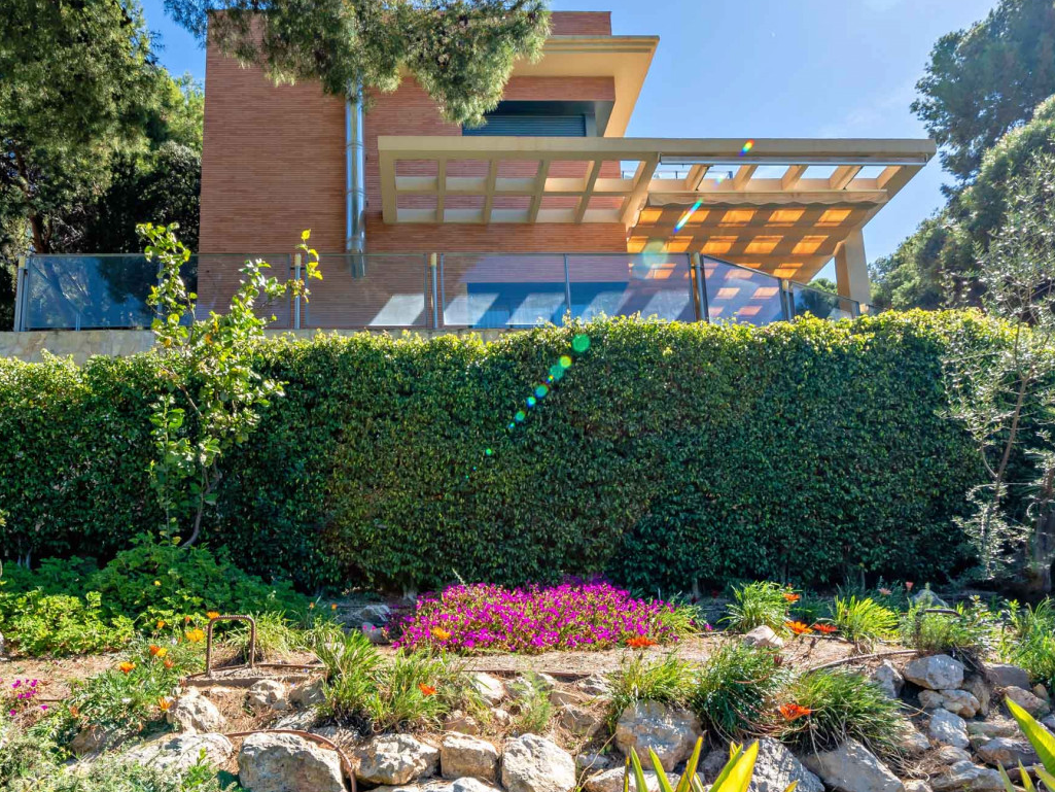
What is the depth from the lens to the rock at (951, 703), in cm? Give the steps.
Opposite edges: (919, 695), (981, 708)
Physical span across the line of sight ≈ 35.3 cm
Span in pixels = √((981 - 919)² + (708 - 695)²) = 63 px
Focal length ≈ 740 px
Distance = focal length · physical span / span in pixels = 740 · 35.3 / 63 = 414.6 cm
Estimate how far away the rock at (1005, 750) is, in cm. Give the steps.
Opposite edges: (975, 753), (1034, 751)
Physical span across the line of sight ≈ 31.0 cm
Span in pixels = √((1034 - 975)² + (753 - 751)²) = 59 px
Distance = focal length · physical span / span in pixels = 740 · 31.0 / 59 = 388.8 cm
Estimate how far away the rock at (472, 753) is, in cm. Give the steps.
Opposite edges: (439, 754), (498, 754)
Physical span across the line of sight ≈ 29.5 cm
Span in pixels = 498 - 439 = 59 px
Distance = focal length · physical span / span in pixels = 740 · 29.5 / 59 = 370.0 cm
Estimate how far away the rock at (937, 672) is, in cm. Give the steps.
Opposite edges: (901, 672), (965, 672)
Physical span across the line of sight ≈ 36.7 cm
Span in pixels = 965 - 901 = 64 px
Distance = focal length · physical span / span in pixels = 740 · 36.7 / 64 = 424.3 cm
